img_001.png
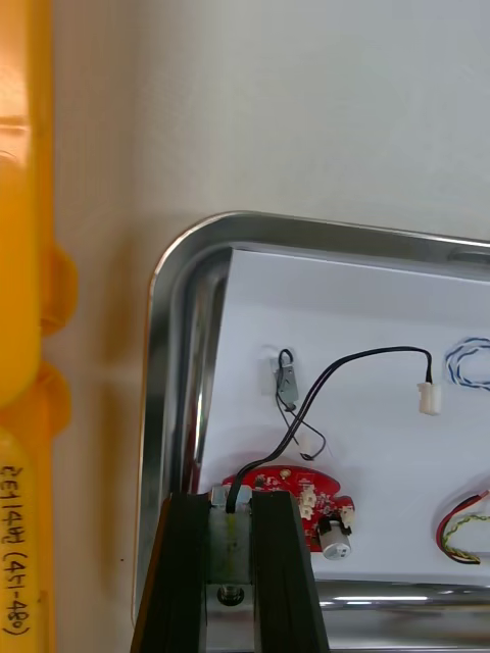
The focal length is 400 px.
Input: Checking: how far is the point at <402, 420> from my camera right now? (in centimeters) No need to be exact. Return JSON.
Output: {"result_cm": 23}
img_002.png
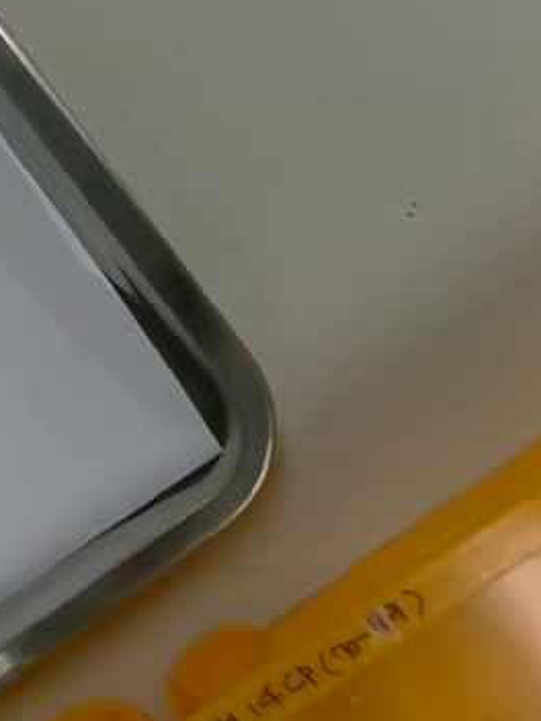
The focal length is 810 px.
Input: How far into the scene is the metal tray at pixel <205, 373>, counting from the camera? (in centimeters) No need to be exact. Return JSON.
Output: {"result_cm": 27}
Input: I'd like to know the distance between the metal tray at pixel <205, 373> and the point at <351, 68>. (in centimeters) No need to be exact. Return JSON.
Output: {"result_cm": 11}
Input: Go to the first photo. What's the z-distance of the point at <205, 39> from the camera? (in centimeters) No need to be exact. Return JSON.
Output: {"result_cm": 16}
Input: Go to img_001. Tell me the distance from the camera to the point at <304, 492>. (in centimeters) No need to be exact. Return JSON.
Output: {"result_cm": 22}
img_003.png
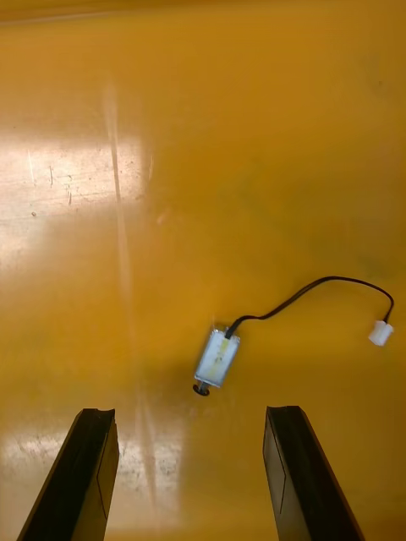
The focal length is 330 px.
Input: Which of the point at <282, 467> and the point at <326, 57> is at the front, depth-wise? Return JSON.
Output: {"result": "point at <282, 467>"}
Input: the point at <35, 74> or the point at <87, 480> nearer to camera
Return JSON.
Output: {"result": "point at <87, 480>"}
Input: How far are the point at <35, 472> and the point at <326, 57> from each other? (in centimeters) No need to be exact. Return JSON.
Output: {"result_cm": 20}
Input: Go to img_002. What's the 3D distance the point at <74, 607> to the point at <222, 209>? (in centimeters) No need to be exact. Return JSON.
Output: {"result_cm": 14}
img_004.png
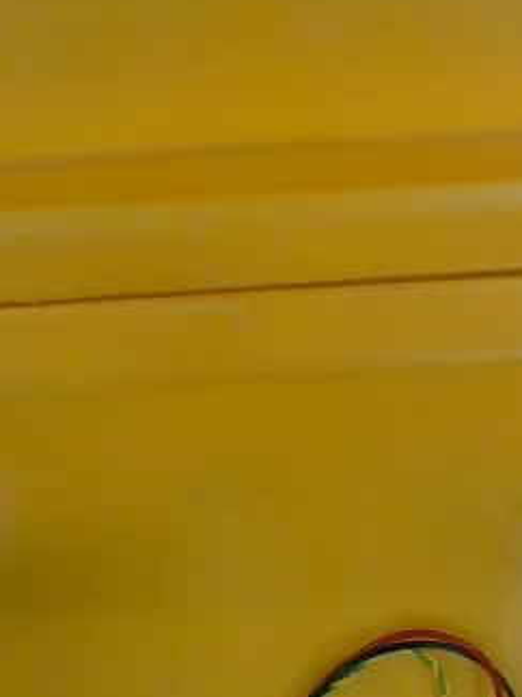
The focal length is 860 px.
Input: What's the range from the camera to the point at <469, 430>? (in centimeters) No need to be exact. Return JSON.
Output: {"result_cm": 22}
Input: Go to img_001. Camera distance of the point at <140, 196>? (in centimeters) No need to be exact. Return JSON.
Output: {"result_cm": 18}
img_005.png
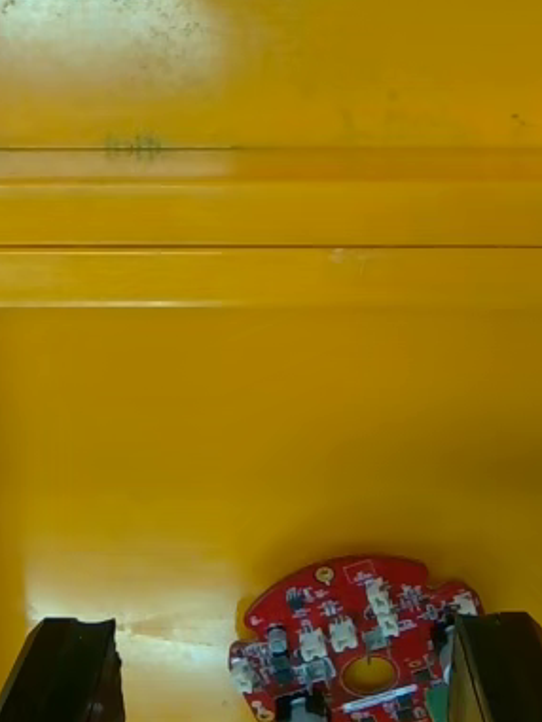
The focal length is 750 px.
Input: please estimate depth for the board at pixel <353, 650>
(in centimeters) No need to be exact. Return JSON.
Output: {"result_cm": 27}
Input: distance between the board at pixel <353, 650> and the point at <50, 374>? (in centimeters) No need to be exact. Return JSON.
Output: {"result_cm": 14}
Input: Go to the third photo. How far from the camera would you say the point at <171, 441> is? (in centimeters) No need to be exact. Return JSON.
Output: {"result_cm": 14}
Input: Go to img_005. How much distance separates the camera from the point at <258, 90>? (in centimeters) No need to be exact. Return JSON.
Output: {"result_cm": 22}
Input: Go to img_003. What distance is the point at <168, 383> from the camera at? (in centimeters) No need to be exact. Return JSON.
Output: {"result_cm": 14}
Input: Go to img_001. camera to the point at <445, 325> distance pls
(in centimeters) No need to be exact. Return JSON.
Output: {"result_cm": 21}
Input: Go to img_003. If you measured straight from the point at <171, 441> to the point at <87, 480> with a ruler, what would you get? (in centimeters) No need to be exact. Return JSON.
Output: {"result_cm": 7}
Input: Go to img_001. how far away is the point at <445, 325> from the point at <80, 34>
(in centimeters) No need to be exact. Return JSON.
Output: {"result_cm": 22}
